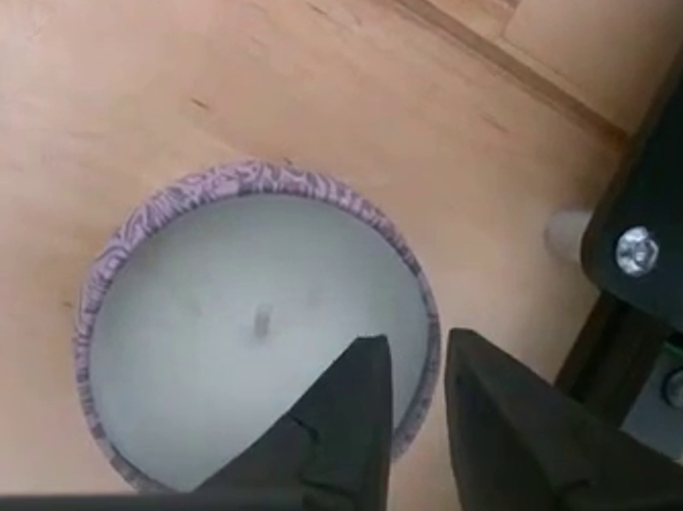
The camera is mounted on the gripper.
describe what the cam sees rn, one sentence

A dark two-fingered gripper is over the edge of a round, whitish object with a purple patterned rim on a light wooden surface, with a black part at the right.

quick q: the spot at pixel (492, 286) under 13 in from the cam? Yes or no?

yes

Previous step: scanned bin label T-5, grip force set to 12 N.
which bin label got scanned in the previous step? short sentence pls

The scanned bin label was T-5.

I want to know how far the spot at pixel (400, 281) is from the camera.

Around 5.8 in.

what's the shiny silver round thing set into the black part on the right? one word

Screw

